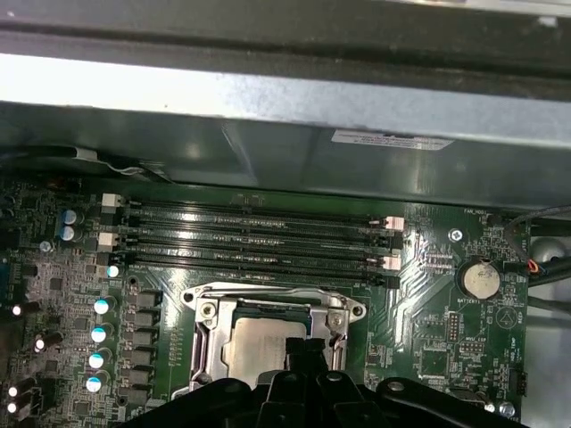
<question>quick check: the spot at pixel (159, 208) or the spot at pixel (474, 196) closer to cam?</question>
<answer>The spot at pixel (474, 196).</answer>
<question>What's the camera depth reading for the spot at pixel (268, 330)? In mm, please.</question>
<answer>188mm.</answer>
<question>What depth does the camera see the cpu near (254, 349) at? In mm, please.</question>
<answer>188mm.</answer>
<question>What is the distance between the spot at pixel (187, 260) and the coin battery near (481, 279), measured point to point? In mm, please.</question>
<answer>161mm.</answer>
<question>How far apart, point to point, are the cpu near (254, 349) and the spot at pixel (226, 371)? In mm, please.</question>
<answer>19mm.</answer>
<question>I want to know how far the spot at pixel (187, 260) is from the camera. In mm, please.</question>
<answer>196mm.</answer>
